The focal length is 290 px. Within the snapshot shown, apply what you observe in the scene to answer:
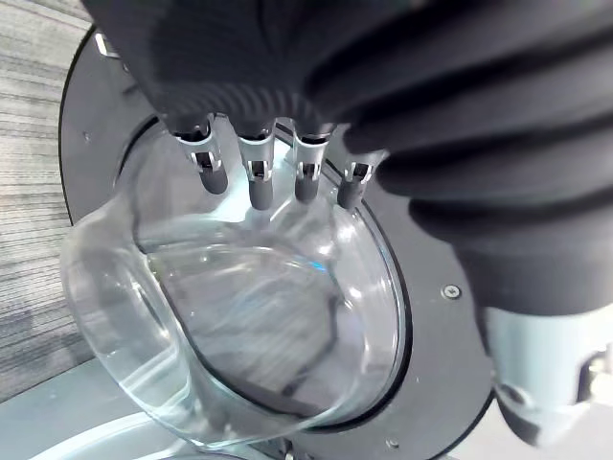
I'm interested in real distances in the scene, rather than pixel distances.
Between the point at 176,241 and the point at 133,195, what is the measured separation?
6.9 cm

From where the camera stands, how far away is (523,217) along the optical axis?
0.061 metres

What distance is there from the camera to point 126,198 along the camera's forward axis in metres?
0.270

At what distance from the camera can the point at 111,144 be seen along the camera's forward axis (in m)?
0.300

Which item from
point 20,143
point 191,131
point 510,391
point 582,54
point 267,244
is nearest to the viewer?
point 582,54

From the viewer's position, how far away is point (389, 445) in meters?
0.262

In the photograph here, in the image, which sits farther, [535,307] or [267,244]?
[267,244]

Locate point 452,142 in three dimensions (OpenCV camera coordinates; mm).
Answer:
(27, -19, 57)

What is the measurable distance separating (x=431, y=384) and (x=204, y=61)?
0.824 feet

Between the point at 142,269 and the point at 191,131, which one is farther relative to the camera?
the point at 142,269

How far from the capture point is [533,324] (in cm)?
6.4

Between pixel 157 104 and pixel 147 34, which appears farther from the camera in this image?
pixel 157 104

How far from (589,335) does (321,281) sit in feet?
0.526

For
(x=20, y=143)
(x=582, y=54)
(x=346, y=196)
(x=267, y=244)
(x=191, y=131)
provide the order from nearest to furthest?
1. (x=582, y=54)
2. (x=191, y=131)
3. (x=346, y=196)
4. (x=267, y=244)
5. (x=20, y=143)

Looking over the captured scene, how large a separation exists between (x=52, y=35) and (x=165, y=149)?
1.412 feet

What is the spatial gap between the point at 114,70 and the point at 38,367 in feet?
1.640

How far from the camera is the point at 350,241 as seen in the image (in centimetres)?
20.8

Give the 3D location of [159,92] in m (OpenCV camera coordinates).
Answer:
(-0.043, -0.041, 0.081)

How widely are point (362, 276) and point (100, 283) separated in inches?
9.36

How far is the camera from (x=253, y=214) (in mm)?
199

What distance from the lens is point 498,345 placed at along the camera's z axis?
74 mm

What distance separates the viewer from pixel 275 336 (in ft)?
0.789

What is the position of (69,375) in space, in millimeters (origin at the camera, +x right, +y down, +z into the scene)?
(-408, 226, 483)
